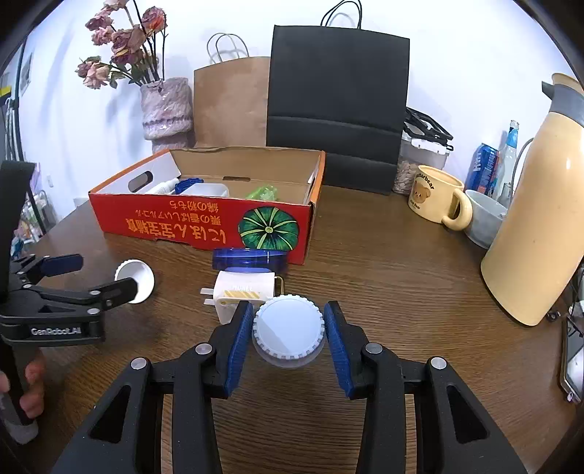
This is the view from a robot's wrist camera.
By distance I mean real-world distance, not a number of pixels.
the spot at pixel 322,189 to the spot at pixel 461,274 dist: 10.9 inches
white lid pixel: 288,328
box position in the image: 204,222
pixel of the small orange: can't see any small orange
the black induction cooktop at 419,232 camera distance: not in frame
